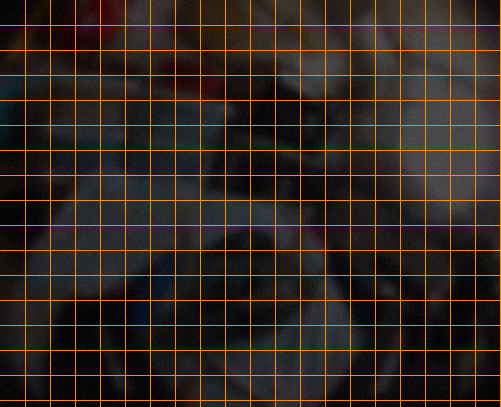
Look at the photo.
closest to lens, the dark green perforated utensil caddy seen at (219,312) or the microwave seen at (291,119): The dark green perforated utensil caddy.
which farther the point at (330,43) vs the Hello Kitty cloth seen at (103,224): The point at (330,43).
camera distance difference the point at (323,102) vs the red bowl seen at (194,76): 51cm.
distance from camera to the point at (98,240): 28cm.
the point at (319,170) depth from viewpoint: 169cm.
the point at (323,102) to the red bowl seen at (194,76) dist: 86cm.
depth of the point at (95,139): 44cm.
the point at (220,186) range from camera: 81cm.
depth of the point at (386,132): 163cm.
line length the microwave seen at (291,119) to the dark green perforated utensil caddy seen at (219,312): 82cm.
